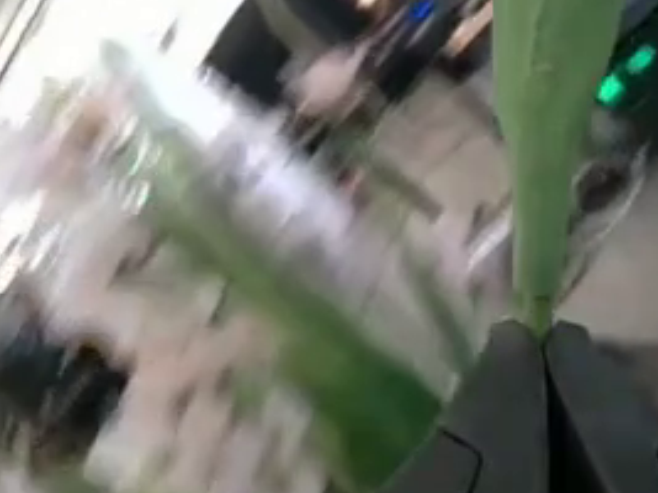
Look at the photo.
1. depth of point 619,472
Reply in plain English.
Point 619,472 is at a depth of 6.4 centimeters.
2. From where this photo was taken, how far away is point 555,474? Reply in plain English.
The depth of point 555,474 is 7.9 centimeters.
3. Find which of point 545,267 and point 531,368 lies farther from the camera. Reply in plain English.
Depth comparison of point 545,267 and point 531,368: the farther is point 545,267.
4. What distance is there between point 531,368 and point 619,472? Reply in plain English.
The direct distance between point 531,368 and point 619,472 works out to 2.4 centimeters.
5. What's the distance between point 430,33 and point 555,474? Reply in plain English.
The segment joining point 430,33 and point 555,474 has a length of 322.3 centimeters.
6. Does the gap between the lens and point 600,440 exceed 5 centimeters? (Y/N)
Y.
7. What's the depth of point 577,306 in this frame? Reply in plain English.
The estimated depth of point 577,306 from the camera is 271.9 centimeters.
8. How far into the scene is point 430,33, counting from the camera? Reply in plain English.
Measured from the camera, point 430,33 is 315.5 centimeters away.
